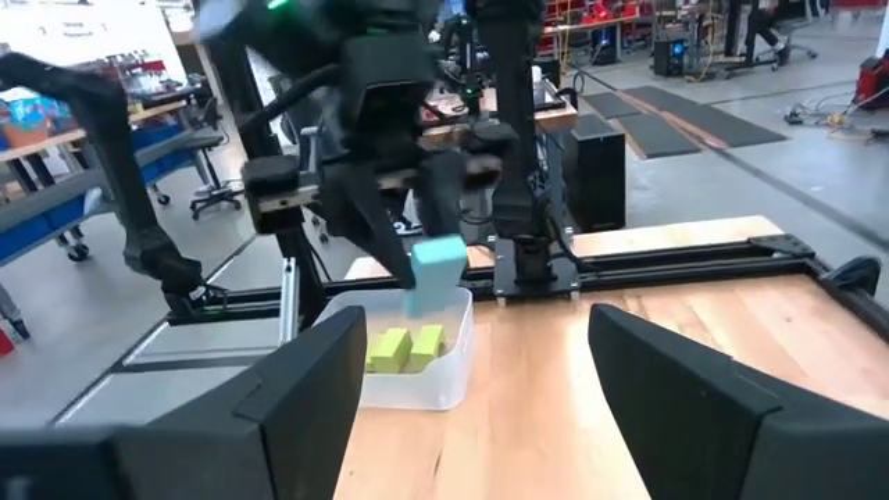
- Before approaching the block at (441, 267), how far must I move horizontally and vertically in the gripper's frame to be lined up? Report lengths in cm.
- 1.2 centimeters left, 5.0 centimeters down
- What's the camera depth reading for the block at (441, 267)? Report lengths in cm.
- roughly 26.6 centimeters
